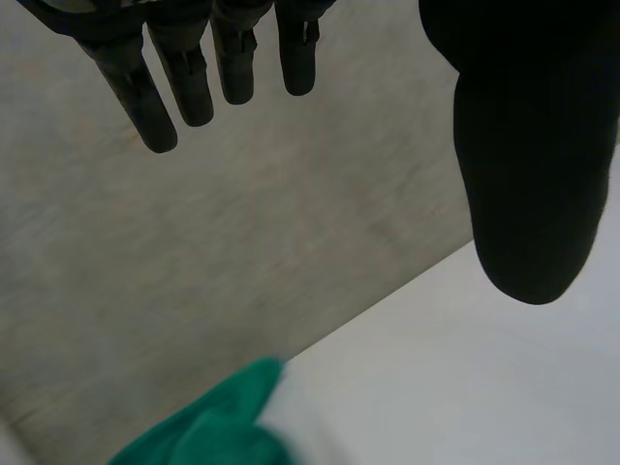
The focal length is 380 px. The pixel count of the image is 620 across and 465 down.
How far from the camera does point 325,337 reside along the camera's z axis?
615 mm

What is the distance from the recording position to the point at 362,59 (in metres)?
0.63

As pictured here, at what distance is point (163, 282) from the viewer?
547mm

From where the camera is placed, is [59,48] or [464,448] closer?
[464,448]

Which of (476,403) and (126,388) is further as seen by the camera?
(126,388)

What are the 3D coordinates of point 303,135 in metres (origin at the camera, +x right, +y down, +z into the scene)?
(-0.011, -0.159, 0.602)

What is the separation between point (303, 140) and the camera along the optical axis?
1.977ft

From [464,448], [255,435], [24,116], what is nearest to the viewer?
[464,448]

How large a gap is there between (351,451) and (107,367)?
14.54 inches

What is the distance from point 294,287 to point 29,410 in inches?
15.50

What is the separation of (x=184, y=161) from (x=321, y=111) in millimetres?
227

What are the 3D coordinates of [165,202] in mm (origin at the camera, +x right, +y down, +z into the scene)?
(-209, -47, 544)

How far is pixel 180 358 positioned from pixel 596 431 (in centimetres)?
49.2

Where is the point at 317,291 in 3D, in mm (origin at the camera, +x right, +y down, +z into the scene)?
(10, 90, 618)

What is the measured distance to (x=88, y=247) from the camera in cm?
51.7

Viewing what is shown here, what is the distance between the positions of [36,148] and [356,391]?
510 millimetres

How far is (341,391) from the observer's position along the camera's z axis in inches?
17.71

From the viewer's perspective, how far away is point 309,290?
2.015 feet

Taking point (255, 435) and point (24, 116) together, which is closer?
point (255, 435)

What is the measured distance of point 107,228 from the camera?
1.715 feet

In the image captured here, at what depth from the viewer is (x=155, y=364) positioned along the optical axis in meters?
0.55

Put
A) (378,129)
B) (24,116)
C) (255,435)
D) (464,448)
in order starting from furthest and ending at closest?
(378,129) > (24,116) > (255,435) > (464,448)

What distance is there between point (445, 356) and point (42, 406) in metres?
0.53
